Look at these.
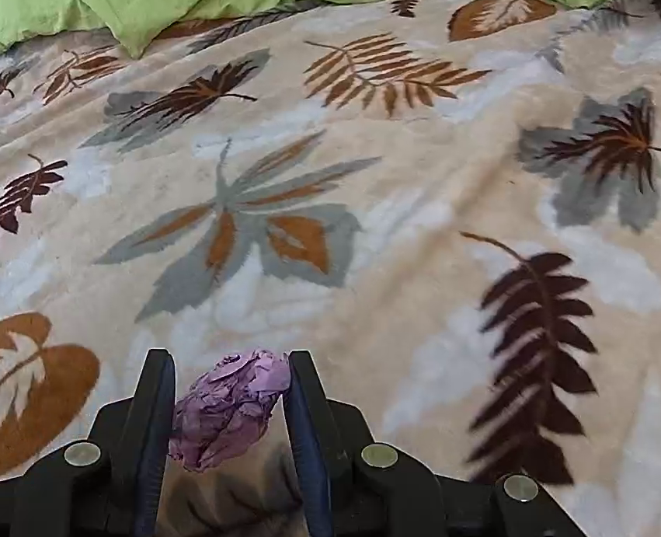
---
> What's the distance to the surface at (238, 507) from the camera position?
16.5 centimetres
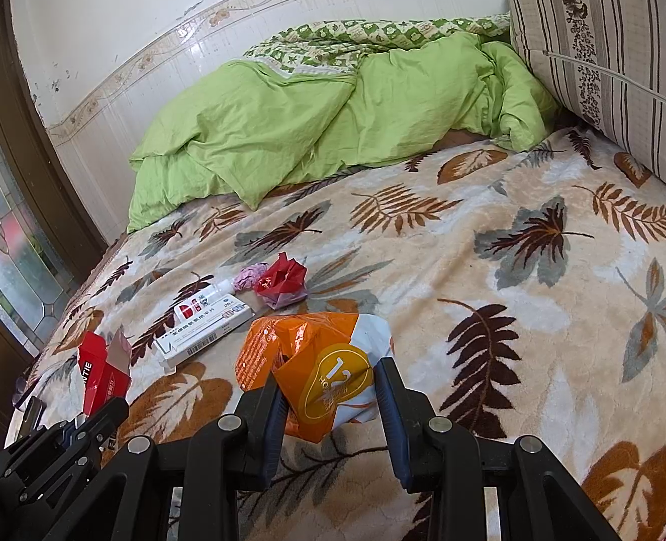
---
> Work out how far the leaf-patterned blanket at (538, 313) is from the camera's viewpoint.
21.1 centimetres
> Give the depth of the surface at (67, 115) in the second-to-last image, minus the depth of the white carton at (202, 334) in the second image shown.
9.5 centimetres
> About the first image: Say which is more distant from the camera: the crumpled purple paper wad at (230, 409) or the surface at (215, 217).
the surface at (215, 217)
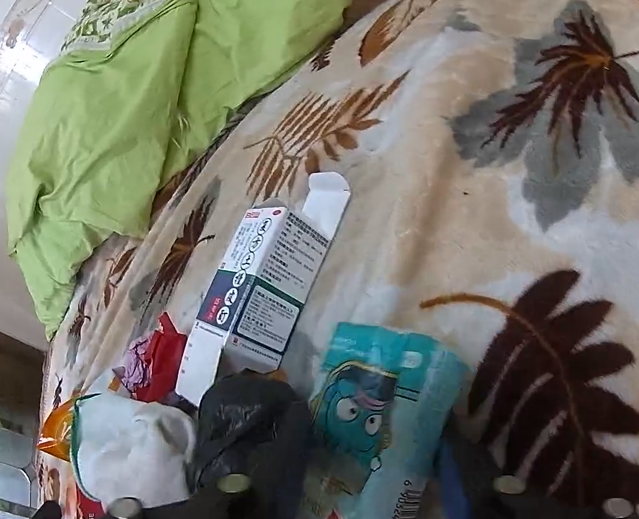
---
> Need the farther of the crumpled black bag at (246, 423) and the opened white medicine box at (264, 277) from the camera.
the opened white medicine box
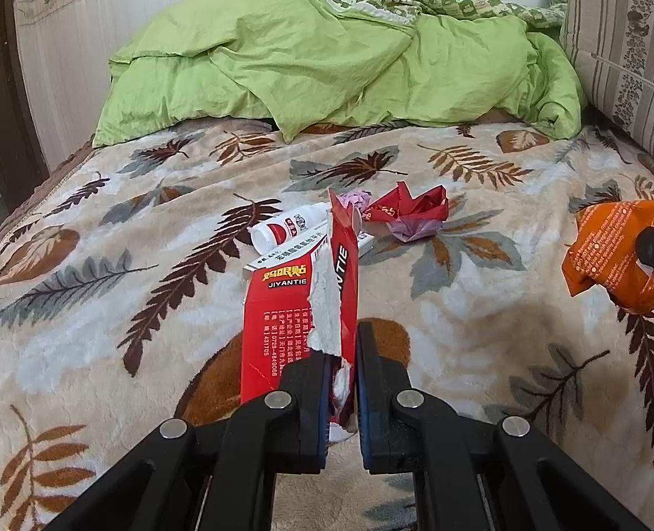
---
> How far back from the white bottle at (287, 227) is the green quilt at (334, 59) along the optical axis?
23.0 centimetres
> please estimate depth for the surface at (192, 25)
50.8 centimetres
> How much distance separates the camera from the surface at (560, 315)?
20.8 centimetres
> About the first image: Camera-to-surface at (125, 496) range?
6.6 centimetres
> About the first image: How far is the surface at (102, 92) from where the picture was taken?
42.0 centimetres
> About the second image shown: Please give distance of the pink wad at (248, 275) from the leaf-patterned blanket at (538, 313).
30.8 centimetres
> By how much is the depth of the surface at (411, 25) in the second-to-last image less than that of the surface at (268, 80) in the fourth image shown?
21.5 centimetres
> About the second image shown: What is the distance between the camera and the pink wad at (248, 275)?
36.0 centimetres
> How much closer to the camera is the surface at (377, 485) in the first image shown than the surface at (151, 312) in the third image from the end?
32.1 centimetres
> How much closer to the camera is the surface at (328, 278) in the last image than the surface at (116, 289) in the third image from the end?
42.3 centimetres
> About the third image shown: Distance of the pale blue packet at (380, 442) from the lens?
9.3 centimetres
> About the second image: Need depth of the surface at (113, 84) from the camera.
75.0 centimetres
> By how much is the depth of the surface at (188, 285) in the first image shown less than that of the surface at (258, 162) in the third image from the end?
32.5 centimetres
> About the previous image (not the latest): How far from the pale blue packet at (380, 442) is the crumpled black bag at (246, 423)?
5.2 centimetres
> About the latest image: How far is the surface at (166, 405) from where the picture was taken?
17.8 centimetres
